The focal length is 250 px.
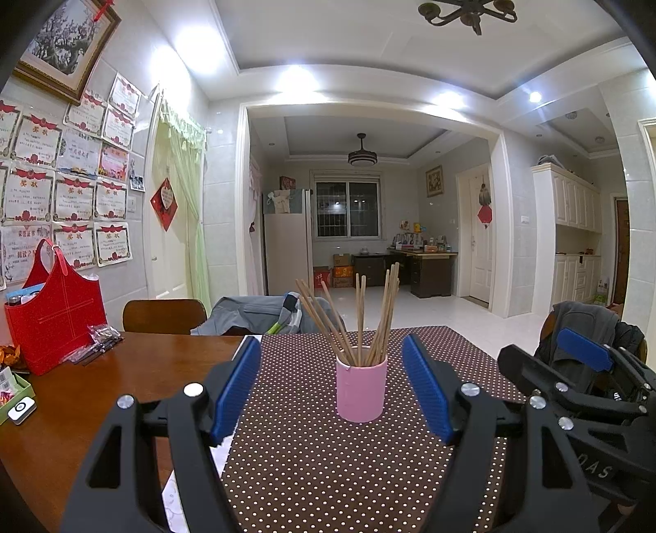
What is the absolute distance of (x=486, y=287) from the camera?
3.175 metres

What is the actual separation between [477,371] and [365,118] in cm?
340.5

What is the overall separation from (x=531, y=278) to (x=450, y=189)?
6.404 ft

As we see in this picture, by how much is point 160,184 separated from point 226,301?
1.302 m

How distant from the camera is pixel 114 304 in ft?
2.879

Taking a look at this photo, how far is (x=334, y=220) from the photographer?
4877 mm

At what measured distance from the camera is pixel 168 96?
1154 millimetres

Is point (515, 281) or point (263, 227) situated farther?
point (263, 227)

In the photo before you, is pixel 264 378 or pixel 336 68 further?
pixel 336 68

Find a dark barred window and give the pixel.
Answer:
[347, 209]

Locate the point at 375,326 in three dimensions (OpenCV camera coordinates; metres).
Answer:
(0.502, 0.571, 2.692)

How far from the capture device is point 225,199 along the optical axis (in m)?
2.119

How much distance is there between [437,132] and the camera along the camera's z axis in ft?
10.269

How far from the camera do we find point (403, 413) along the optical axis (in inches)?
14.35

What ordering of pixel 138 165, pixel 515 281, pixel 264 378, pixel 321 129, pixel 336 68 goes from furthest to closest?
pixel 321 129, pixel 515 281, pixel 336 68, pixel 138 165, pixel 264 378

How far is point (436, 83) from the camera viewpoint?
1752 mm

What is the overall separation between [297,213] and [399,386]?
3.445 meters

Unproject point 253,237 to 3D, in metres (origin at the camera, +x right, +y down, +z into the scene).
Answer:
(-0.912, -0.444, 2.906)
